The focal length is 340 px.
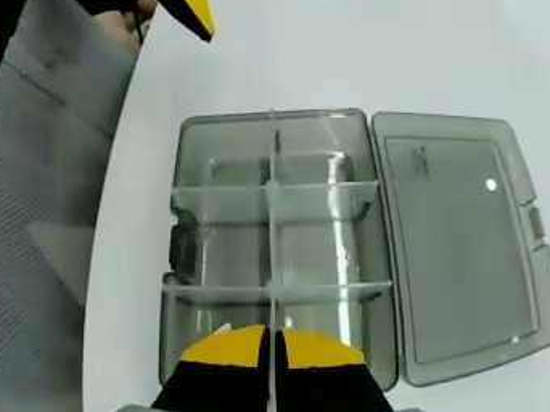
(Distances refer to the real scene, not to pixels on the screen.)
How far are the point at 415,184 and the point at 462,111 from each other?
0.365 feet

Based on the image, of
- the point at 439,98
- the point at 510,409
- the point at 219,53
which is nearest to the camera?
the point at 510,409

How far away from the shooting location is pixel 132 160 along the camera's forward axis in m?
0.255

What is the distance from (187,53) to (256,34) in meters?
0.071

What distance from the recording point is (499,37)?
289 mm

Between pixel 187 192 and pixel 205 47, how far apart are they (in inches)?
7.60

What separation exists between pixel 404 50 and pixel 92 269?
329mm

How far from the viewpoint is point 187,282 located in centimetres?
19.0

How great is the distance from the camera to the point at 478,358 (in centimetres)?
15.3

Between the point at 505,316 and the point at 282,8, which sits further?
the point at 282,8

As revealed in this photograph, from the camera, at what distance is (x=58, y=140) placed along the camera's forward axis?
243mm

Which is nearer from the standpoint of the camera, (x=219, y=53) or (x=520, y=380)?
(x=520, y=380)

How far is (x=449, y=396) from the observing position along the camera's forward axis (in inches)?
6.73

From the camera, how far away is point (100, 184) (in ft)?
0.907

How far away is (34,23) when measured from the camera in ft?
0.673

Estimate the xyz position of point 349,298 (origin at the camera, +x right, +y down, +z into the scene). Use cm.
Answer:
(4.4, 5.5, 19.3)

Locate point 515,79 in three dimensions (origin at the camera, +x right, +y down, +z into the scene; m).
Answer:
(0.245, -0.122, 0.263)
